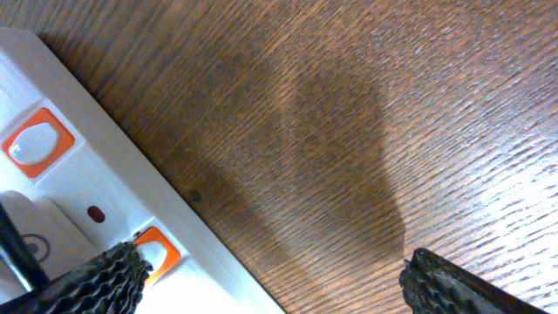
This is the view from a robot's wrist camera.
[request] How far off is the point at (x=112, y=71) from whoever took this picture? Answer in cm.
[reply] approx. 11.1 centimetres
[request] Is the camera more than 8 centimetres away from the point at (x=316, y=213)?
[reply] yes
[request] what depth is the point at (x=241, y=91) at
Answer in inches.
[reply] approx. 4.0 inches
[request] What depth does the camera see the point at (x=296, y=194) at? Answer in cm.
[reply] approx. 10.8 centimetres
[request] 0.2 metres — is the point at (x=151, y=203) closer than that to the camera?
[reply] yes
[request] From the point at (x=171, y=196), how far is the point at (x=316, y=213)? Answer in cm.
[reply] approx. 5.7 centimetres
